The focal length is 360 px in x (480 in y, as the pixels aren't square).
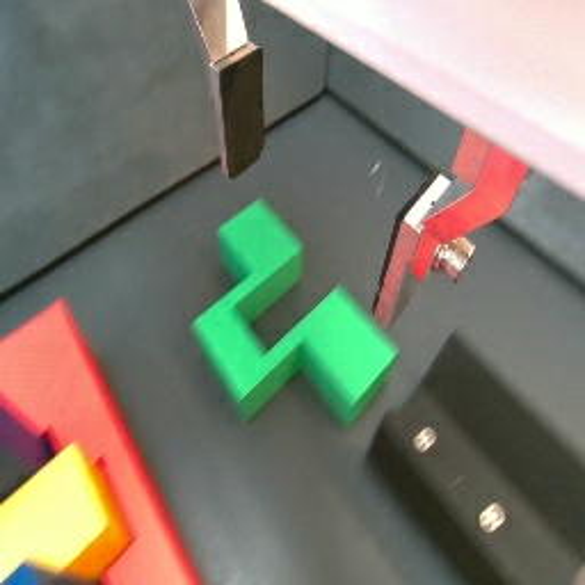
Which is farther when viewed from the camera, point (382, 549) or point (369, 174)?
point (369, 174)

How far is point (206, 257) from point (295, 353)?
12.4cm

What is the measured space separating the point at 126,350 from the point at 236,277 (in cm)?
10.0

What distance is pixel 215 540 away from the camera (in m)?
0.223

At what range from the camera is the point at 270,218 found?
317 mm

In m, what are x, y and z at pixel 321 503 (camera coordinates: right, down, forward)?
(0.023, 0.103, 0.234)

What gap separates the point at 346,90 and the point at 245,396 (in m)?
0.339

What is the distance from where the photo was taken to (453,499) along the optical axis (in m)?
0.189

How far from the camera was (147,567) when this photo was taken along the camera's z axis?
0.556ft

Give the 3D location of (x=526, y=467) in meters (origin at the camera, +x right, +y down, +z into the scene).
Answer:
(0.155, 0.083, 0.228)

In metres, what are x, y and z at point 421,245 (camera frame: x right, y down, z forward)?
(0.045, -0.012, 0.117)

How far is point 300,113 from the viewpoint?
0.448 meters

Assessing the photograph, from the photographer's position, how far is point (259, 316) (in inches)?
11.97

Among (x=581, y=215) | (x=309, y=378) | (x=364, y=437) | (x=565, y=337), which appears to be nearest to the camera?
(x=364, y=437)

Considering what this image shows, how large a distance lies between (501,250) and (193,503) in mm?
321

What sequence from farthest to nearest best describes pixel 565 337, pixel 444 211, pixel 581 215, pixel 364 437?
pixel 581 215 → pixel 565 337 → pixel 364 437 → pixel 444 211

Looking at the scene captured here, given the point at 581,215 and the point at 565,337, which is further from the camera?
the point at 581,215

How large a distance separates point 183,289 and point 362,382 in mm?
167

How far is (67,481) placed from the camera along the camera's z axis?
0.528ft

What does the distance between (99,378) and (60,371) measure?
0.93 inches

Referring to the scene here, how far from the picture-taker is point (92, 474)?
0.171 m

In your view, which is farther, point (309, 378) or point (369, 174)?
point (369, 174)

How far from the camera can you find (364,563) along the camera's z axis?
21.8cm
